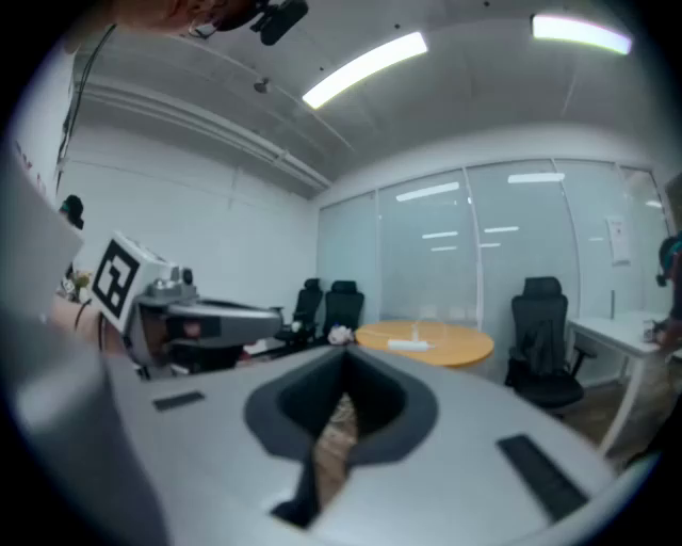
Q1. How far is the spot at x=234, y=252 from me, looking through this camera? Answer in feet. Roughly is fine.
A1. Roughly 6 ft

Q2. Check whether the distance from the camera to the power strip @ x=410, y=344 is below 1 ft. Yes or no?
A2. No

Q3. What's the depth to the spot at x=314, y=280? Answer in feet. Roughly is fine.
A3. Roughly 8 ft

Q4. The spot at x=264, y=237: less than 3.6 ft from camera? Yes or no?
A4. No

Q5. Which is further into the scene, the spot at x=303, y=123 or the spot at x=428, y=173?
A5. The spot at x=303, y=123

